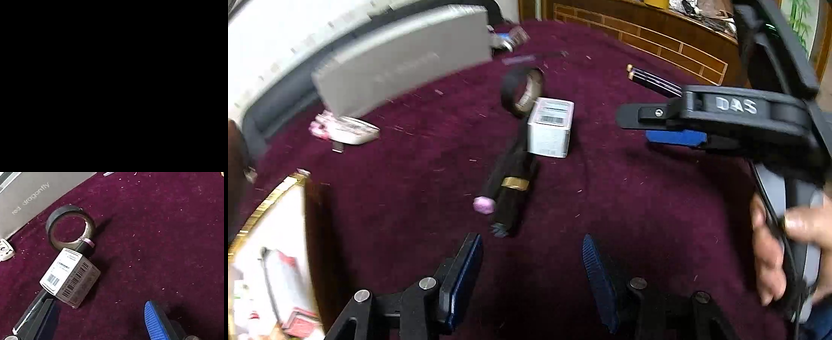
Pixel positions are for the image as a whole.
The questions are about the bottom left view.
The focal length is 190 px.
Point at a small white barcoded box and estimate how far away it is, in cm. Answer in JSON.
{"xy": [69, 280], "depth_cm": 17.2}
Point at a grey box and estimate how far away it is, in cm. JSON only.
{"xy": [36, 187], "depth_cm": 34.6}
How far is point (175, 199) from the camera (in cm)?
19.2
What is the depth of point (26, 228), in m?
0.392
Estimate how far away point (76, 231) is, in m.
0.269
